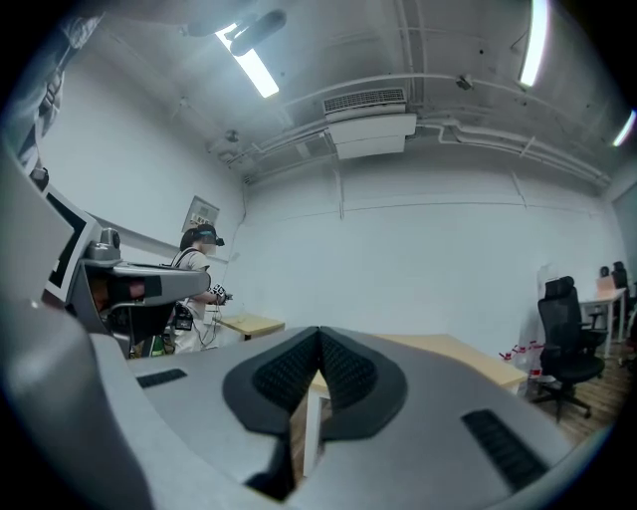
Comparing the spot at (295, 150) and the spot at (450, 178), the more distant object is the spot at (295, 150).
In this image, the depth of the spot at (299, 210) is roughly 6 feet.
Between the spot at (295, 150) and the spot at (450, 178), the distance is 6 feet.
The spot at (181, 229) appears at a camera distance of 4 feet.
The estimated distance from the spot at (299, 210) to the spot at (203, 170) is 5 feet.
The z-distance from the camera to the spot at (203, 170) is 5 feet.
